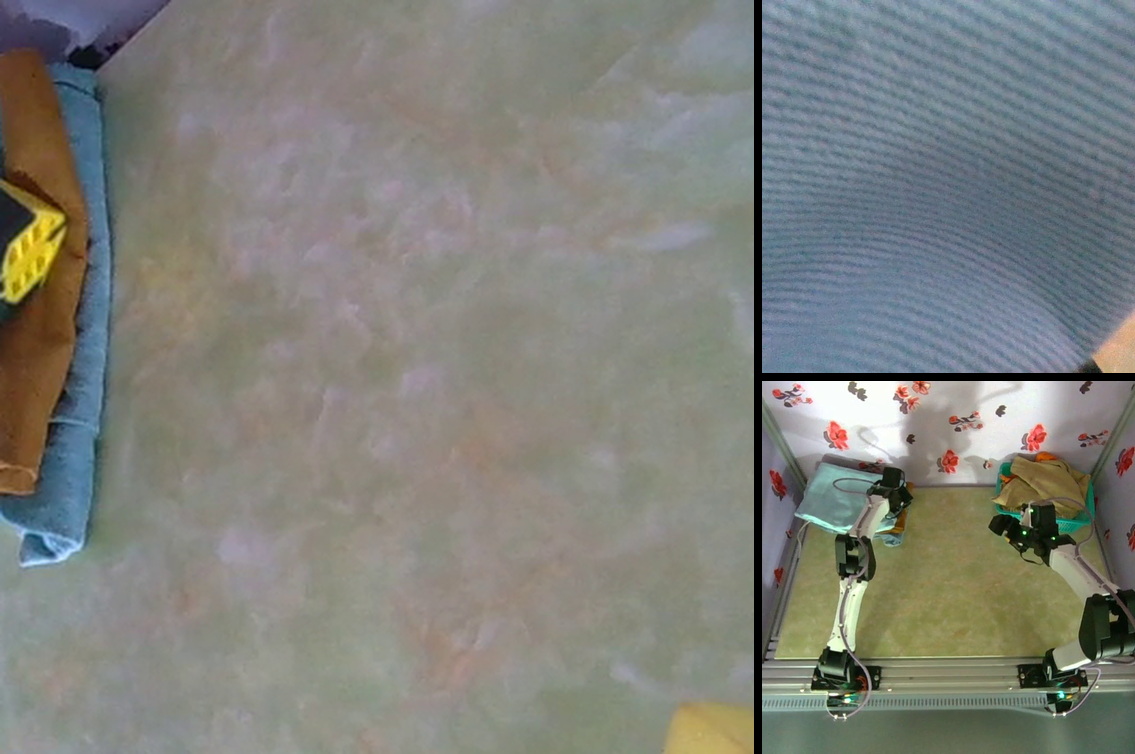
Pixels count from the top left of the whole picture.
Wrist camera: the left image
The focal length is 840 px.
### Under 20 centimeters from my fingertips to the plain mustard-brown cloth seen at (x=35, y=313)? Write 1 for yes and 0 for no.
0

